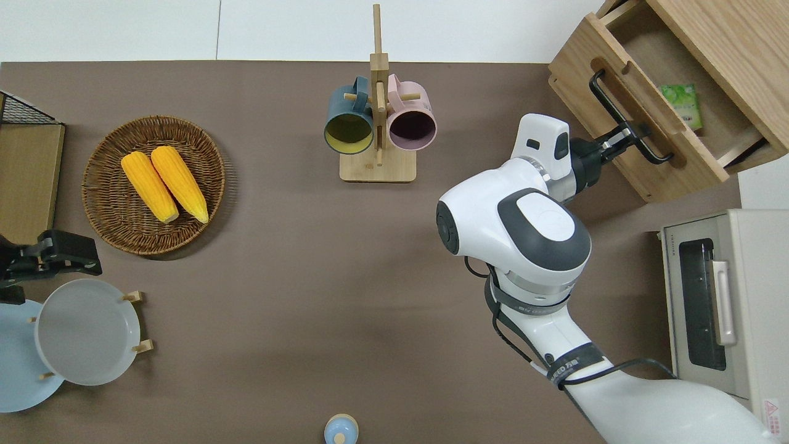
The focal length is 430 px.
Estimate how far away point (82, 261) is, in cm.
46.8
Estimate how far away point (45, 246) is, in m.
0.427
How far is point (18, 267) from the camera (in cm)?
42.6
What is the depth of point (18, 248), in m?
0.420
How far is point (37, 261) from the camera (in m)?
0.437
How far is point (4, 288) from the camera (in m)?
0.490
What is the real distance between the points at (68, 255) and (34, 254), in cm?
2.7
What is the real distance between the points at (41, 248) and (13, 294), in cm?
13.1
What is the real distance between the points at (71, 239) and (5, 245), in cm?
5.3
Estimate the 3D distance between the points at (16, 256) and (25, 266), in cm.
1.9
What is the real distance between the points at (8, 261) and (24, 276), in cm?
3.6
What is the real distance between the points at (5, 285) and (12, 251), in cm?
6.7
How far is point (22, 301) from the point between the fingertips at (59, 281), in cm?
4.4
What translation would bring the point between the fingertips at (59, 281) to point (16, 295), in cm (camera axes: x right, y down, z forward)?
-3.8, 1.4, -1.6
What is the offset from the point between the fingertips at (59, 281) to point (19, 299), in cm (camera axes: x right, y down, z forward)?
-3.7, 1.9, -1.3
